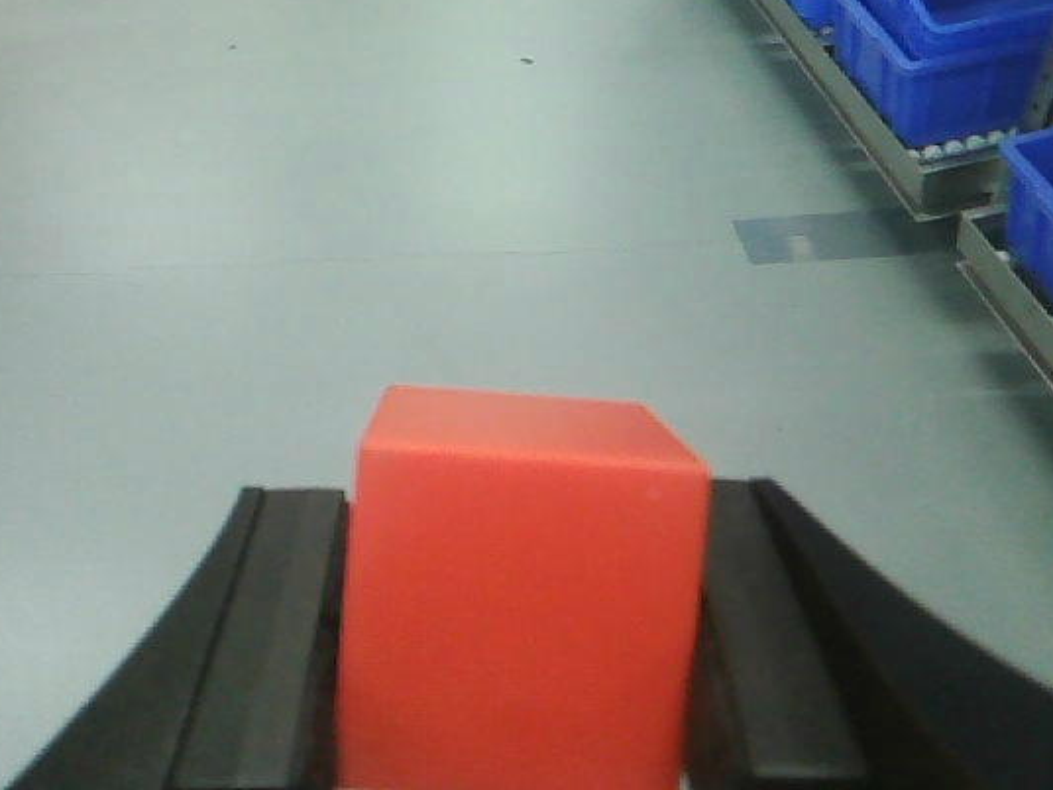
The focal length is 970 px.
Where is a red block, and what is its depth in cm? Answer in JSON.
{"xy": [529, 535], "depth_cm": 10.1}
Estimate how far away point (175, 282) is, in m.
1.679
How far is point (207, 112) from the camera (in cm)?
211.1
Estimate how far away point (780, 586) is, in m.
0.107
